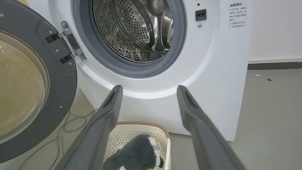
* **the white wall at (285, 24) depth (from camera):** 62.9 cm.
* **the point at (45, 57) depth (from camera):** 39.3 cm.
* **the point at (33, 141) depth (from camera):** 42.3 cm.
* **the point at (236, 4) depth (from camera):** 25.2 cm.
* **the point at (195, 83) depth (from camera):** 39.6 cm.
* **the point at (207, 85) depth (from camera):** 38.6 cm.
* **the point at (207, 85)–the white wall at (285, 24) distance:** 60.9 cm.
